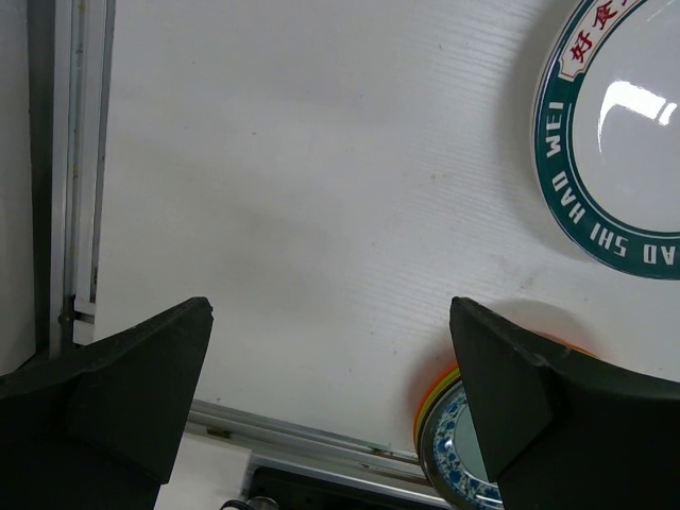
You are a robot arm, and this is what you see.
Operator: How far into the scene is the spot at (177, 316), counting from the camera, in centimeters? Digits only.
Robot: 12.2
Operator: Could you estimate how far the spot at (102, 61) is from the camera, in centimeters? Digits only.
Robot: 24.5
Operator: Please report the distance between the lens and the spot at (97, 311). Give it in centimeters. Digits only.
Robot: 29.3
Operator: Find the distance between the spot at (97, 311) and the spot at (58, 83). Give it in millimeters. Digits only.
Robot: 157
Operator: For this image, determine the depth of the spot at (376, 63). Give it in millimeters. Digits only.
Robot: 229
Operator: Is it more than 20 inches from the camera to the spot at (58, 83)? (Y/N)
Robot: N
